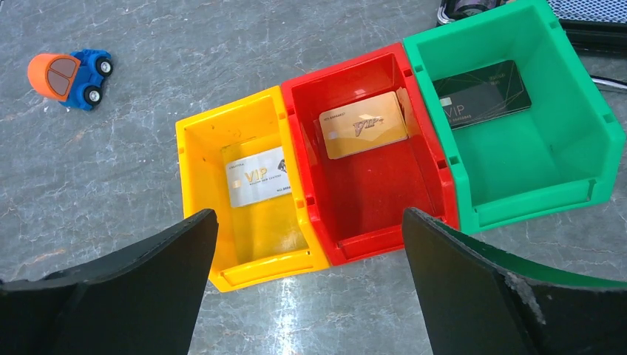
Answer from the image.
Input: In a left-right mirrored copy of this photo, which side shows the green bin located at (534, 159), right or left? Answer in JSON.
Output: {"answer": "left"}
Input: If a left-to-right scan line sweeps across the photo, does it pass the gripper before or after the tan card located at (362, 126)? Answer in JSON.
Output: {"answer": "before"}
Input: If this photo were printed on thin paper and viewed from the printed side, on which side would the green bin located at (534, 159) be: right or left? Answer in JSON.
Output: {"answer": "right"}
